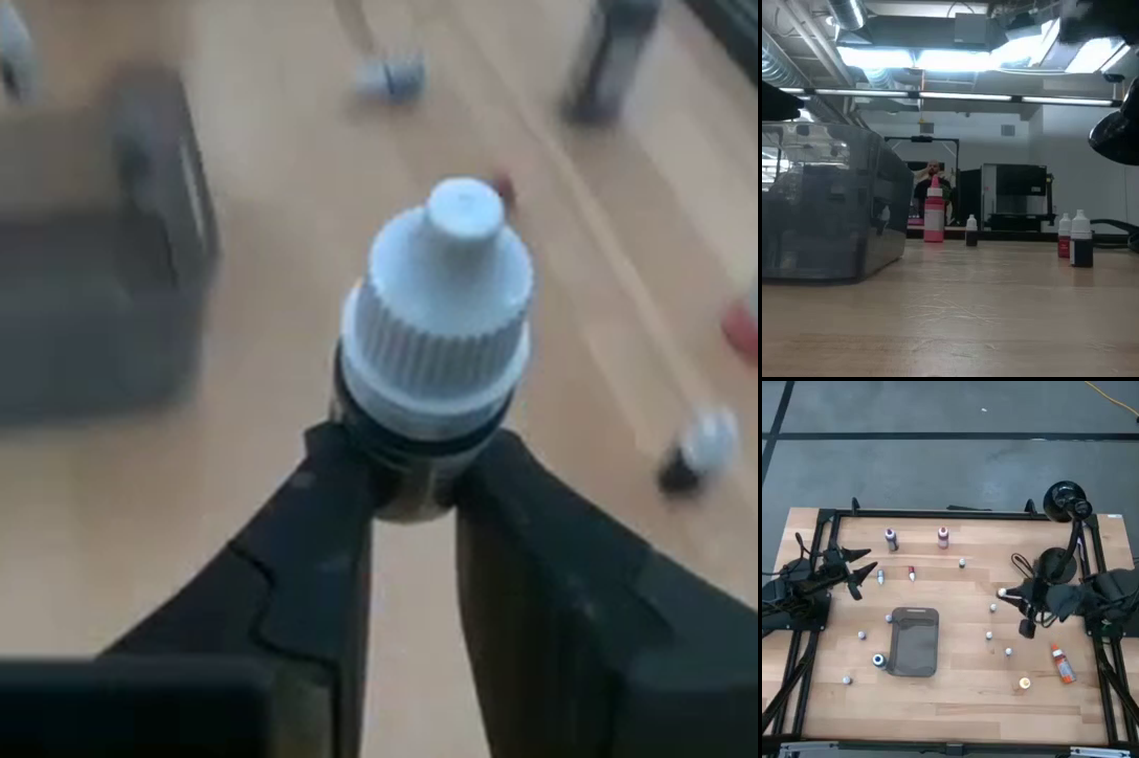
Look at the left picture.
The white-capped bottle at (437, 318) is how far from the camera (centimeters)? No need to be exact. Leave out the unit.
8
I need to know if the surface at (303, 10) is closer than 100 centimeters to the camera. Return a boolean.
True
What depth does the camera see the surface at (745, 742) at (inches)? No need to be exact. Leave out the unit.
2
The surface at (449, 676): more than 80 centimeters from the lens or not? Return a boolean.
False
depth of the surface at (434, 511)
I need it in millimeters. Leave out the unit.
104
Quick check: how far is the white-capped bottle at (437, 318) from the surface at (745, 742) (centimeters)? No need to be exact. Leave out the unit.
4
